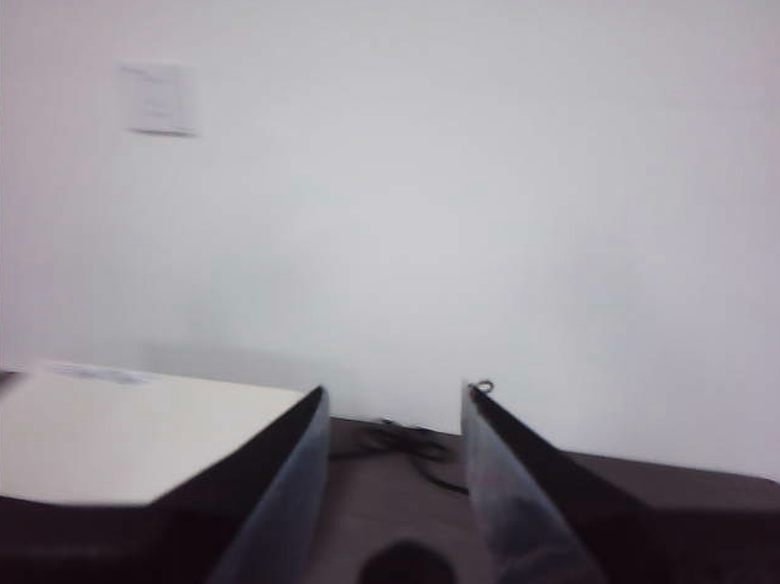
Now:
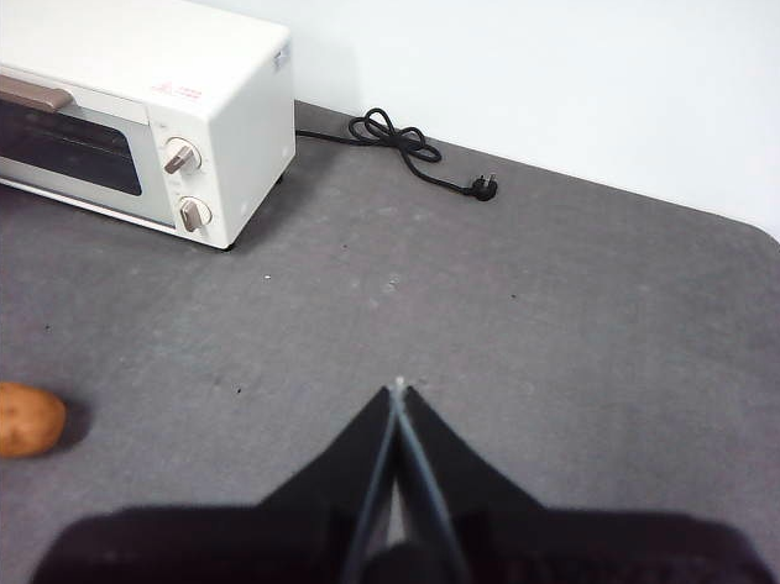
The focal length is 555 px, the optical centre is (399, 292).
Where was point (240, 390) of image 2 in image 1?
out of view
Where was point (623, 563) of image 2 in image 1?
on the gripper
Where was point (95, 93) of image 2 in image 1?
hidden
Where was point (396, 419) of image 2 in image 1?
on the gripper
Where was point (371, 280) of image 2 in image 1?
out of view
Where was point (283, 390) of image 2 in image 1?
out of view
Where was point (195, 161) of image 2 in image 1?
hidden
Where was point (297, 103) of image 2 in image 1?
hidden
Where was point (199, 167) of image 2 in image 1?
hidden
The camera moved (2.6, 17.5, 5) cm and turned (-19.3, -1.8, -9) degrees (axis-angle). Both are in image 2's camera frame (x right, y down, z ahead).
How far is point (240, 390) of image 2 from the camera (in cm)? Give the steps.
Match in image 1: out of view, so can't triangulate
Estimated depth ≈ 56.4 cm
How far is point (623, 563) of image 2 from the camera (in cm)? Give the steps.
Match in image 1: it moves with the camera, so can't triangulate
Estimated depth ≈ 5.3 cm
